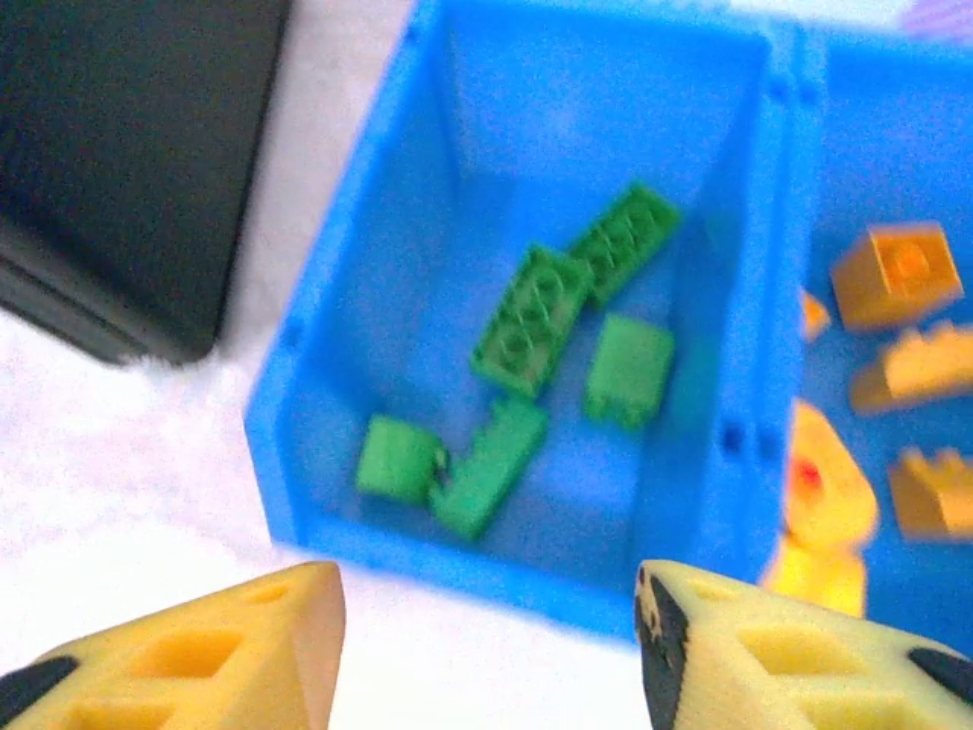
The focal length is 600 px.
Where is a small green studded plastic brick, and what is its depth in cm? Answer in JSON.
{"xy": [633, 358], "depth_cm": 26.6}
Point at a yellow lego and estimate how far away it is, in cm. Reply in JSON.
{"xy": [897, 277], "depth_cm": 26.4}
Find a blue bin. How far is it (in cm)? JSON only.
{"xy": [519, 113], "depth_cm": 30.6}
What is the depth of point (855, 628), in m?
0.07
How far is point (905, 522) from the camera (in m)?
0.26
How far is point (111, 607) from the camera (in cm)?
27.9
